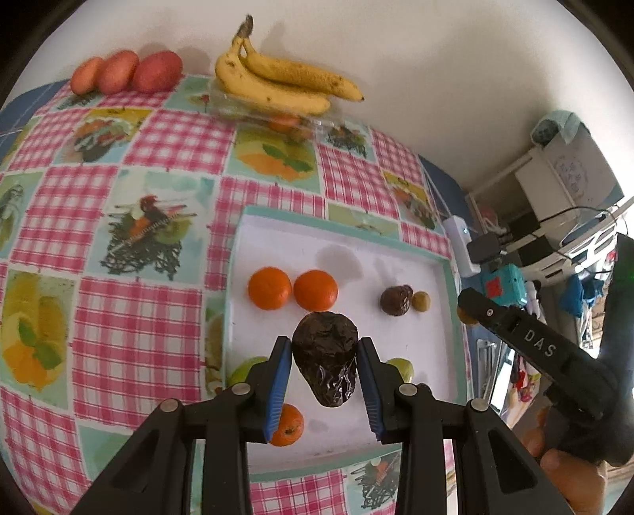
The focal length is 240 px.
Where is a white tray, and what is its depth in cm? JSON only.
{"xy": [364, 262], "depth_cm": 28.0}
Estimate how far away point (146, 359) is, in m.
0.148
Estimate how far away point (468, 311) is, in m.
0.164
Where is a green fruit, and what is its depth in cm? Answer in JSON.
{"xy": [406, 367], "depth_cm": 21.4}
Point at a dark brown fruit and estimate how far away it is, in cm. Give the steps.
Pixel: (395, 301)
Endpoints: (379, 300), (411, 300)
Apparent span = 411 - 379 = 32 px
Real span ≈ 3.5 cm
Depth = focal length * real span / apparent span = 240 * 3.5 / 32 = 26.2 cm
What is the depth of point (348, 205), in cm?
29.4
